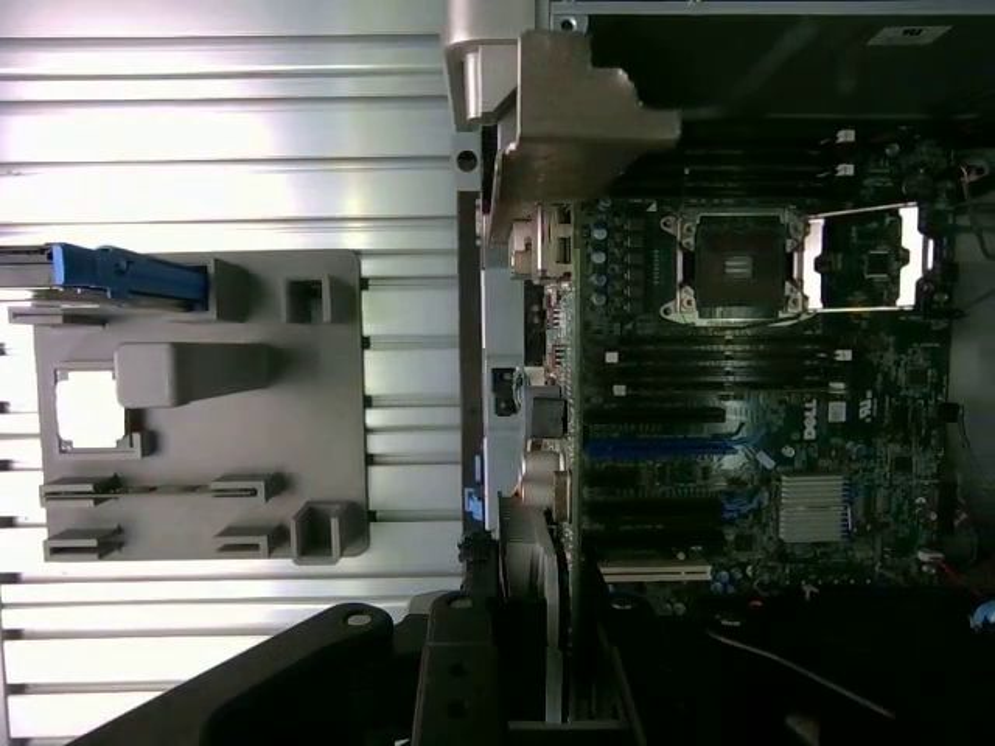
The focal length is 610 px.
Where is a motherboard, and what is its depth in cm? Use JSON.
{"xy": [748, 350], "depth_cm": 39.7}
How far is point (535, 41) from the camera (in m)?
0.092
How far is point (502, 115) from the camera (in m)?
0.254
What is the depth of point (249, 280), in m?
0.406
